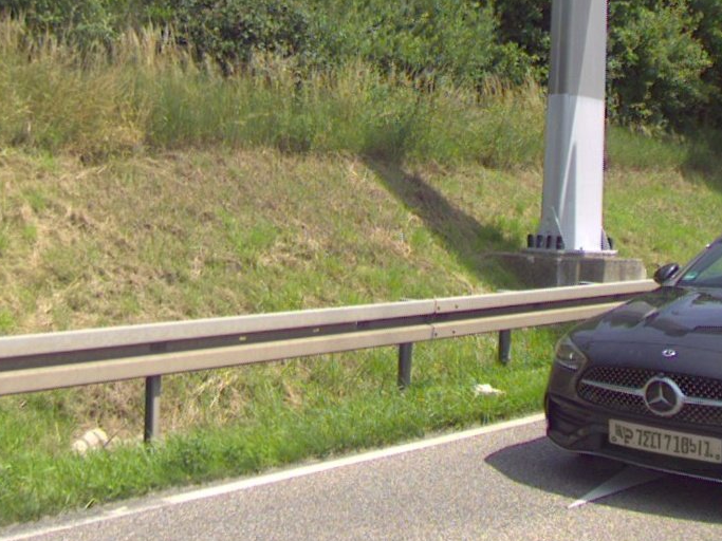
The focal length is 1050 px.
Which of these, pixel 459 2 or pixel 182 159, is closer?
pixel 182 159

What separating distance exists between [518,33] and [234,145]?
990 centimetres

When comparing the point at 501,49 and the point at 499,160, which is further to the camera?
the point at 501,49

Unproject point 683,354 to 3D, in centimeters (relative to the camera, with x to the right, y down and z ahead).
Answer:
(162, 40, 565)

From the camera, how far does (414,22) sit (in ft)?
57.0

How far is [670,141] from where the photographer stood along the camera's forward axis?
21716mm

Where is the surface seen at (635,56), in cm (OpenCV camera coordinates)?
(540, -411, 2153)

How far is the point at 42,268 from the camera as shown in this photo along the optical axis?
29.4 feet

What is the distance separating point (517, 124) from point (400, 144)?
3244 mm

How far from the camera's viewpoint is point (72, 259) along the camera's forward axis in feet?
30.4

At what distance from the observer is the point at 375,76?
609 inches

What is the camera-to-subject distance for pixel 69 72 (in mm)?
11382

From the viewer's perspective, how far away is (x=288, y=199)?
12.0 meters

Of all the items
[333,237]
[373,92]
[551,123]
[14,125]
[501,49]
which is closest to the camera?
[14,125]

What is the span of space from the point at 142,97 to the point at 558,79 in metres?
5.14

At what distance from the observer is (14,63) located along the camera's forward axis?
1164cm

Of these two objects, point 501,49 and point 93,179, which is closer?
point 93,179

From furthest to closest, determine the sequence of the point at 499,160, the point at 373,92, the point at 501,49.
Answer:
1. the point at 501,49
2. the point at 499,160
3. the point at 373,92

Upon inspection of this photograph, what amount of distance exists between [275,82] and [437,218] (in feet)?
8.79

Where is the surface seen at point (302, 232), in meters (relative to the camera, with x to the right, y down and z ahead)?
(-0.64, -0.39, 11.41)

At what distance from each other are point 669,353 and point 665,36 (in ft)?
56.9

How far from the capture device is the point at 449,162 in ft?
52.2

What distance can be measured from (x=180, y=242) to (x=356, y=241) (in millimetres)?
2376
